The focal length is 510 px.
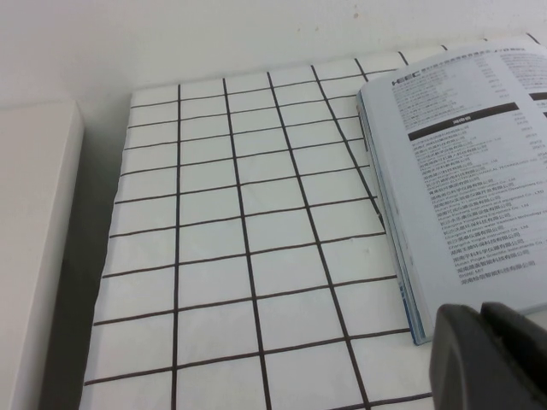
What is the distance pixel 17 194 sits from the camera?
456mm

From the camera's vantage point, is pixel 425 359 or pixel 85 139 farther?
pixel 85 139

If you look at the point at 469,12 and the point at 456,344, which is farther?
the point at 469,12

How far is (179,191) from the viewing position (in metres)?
0.441

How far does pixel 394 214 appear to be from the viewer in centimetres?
38.9

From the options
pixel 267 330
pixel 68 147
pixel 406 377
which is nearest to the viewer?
pixel 406 377

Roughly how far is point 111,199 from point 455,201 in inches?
18.39

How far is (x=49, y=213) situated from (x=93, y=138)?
0.220 m

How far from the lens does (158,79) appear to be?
59.7cm

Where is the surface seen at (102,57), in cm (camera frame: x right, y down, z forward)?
(-18.3, -17.0, 57.0)

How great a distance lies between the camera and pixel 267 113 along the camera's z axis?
53.4 centimetres

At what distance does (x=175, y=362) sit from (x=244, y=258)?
92 mm

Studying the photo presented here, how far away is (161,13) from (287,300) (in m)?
0.365

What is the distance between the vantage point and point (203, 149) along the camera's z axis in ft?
1.608

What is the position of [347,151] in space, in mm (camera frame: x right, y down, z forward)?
(69, -54, 464)

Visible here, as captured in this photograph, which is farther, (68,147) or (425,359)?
(68,147)

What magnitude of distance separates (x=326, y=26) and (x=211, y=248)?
1.096 feet

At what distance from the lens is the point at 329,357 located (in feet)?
0.985

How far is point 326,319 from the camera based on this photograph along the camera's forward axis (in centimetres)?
32.2

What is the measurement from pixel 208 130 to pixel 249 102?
6.5 cm

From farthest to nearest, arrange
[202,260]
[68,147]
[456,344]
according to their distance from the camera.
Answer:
[68,147] > [202,260] > [456,344]

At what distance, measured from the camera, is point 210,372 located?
30.0cm

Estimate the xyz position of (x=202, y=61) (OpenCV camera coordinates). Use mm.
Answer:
(-77, -172, 592)
